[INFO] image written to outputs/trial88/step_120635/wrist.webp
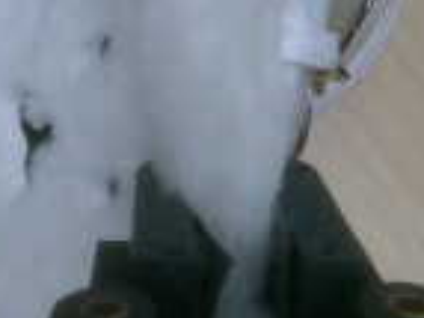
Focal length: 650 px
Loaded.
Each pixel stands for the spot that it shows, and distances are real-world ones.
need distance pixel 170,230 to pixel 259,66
1.1 in
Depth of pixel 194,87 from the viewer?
3.7 in
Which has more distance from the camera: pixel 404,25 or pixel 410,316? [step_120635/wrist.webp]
pixel 404,25
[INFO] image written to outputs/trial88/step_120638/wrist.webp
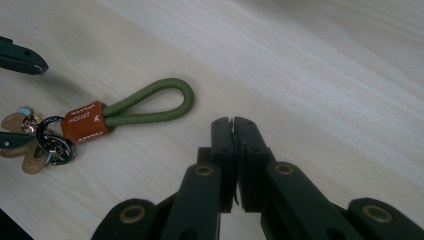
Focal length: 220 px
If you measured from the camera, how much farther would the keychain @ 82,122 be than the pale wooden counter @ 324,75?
0.9 in
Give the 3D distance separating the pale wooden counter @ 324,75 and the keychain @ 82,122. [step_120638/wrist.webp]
6.5 in
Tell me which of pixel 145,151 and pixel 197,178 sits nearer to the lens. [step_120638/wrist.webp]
pixel 197,178
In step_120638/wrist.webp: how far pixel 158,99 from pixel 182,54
1.4 in
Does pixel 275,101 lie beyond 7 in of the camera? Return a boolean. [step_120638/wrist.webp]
false
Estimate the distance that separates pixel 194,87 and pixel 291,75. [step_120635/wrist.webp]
0.6 in
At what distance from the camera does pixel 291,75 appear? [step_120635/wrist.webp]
3.8 in
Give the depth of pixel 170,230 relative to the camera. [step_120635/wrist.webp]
3.3 in
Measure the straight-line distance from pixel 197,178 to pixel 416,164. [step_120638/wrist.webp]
5.2 in
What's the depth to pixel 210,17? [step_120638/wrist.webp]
5.8 in
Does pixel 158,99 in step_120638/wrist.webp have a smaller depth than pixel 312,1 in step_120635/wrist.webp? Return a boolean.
false
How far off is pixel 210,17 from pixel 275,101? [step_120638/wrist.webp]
2.8 in
